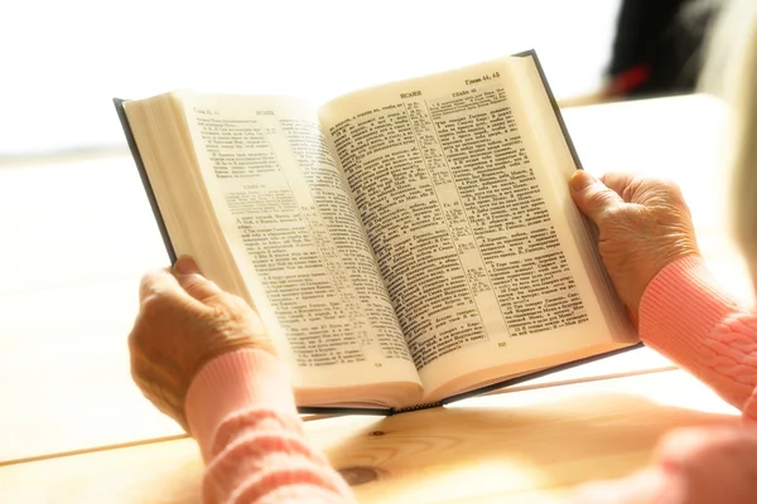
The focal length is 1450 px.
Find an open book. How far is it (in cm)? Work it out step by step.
Location: (389, 229)
Edges: (135, 158), (620, 301)
Size in the image = √((620 - 135)² + (301 - 158)²) = 506 px
Real size ≈ 29.4 cm
Distance from the camera = focal length × real size / size in the image = 1450 × 29.4 / 506 = 84.2 cm
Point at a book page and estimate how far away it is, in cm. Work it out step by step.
Location: (464, 223)
Edges: (399, 85), (535, 364)
Size in the image = √((535 - 399)² + (364 - 85)²) = 310 px
Real size ≈ 18.5 cm
Distance from the camera = focal length × real size / size in the image = 1450 × 18.5 / 310 = 86.5 cm
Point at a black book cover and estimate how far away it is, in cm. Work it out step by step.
Location: (409, 408)
Edges: (140, 178), (632, 348)
Size in the image = √((632 - 140)² + (348 - 178)²) = 521 px
Real size ≈ 29.0 cm
Distance from the camera = focal length × real size / size in the image = 1450 × 29.0 / 521 = 80.7 cm
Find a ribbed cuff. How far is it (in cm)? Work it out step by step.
Location: (236, 392)
Edges: (187, 417), (284, 366)
Size in the image = √((284 - 187)² + (417 - 366)²) = 110 px
Real size ≈ 5.6 cm
Distance from the camera = focal length × real size / size in the image = 1450 × 5.6 / 110 = 73.8 cm
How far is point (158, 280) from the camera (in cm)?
76.5
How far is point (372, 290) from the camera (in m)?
0.827
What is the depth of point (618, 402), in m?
0.842
